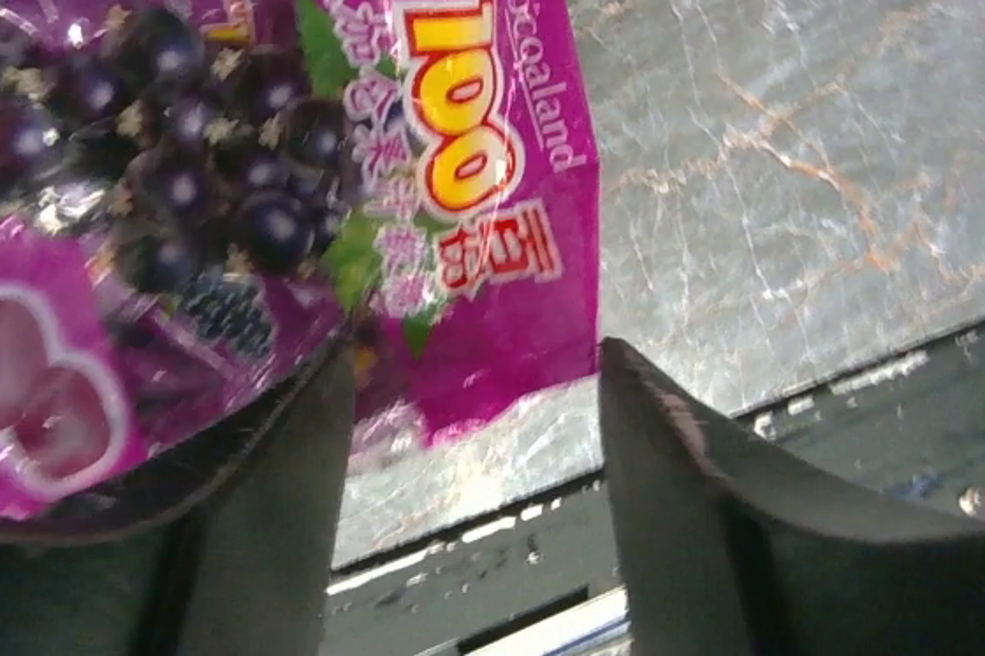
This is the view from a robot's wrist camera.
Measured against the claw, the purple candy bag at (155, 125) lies left.
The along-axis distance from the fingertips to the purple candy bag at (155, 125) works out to 2.0 cm.
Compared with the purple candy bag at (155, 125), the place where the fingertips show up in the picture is lower.
